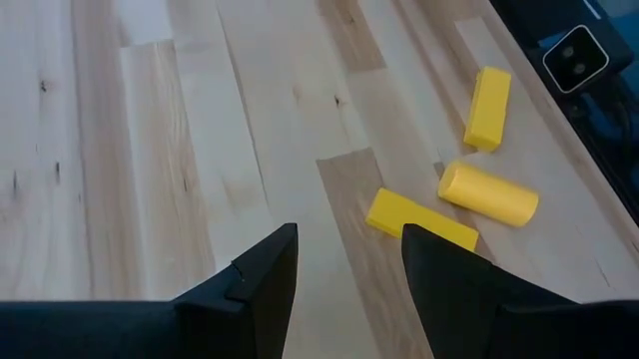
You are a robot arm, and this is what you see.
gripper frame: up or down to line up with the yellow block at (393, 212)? down
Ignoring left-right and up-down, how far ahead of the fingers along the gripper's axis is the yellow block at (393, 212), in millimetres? 107 millimetres
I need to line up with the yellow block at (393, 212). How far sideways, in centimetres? 4 centimetres right
